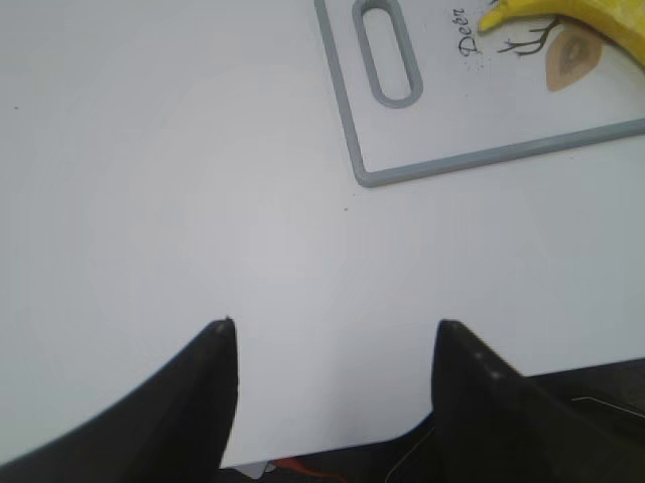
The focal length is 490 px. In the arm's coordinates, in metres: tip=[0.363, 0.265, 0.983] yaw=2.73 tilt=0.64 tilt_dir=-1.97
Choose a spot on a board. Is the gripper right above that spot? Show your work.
Board: at (454, 166)
Where the gripper would land: (332, 367)
Gap right in the image ≈ 0.088 m
Gap up in the image ≈ 0.142 m
Image right, in the arm's axes = (cos(yaw), sin(yaw)) = (cos(2.73), sin(2.73)) = (-0.916, 0.400)
Image up, in the arm's axes = (-sin(yaw), cos(yaw)) = (-0.400, -0.916)
Move = gap right * image right + gap up * image up = 0.088 * (-0.916, 0.400) + 0.142 * (-0.400, -0.916) = (-0.137, -0.095) m
Target = tip + move = (0.363, 0.265) + (-0.137, -0.095) = (0.226, 0.170) m
Length of the move = sqrt((-0.137)^2 + (-0.095)^2) = 0.167 m
Lined up (within 0.02 m)? 0.167 >= 0.02, so no
